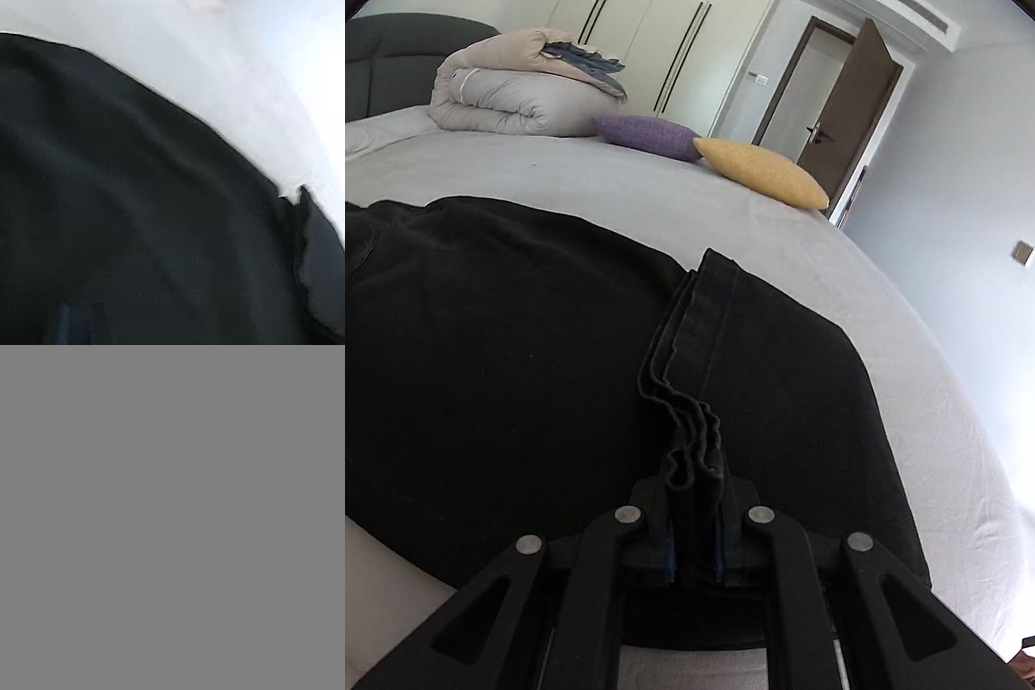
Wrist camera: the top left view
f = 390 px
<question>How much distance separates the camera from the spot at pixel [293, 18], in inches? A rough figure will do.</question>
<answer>69in</answer>
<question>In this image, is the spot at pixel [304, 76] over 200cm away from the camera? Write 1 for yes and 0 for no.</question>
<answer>0</answer>
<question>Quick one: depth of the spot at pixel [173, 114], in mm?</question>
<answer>265mm</answer>
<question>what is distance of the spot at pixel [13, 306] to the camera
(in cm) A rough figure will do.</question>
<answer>11cm</answer>
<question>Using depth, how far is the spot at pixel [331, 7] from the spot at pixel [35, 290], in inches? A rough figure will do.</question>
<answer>74in</answer>
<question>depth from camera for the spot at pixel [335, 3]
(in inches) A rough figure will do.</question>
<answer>63in</answer>
